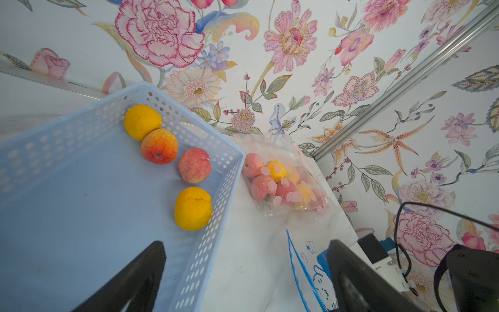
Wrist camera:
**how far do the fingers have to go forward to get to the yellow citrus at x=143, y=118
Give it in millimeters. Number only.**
250

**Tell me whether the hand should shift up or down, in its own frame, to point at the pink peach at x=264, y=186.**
down

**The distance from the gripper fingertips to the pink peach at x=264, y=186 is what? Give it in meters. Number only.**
0.320

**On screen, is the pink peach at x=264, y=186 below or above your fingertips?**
above

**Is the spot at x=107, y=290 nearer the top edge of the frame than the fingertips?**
no

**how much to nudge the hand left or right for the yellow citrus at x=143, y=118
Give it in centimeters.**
left: 19.1

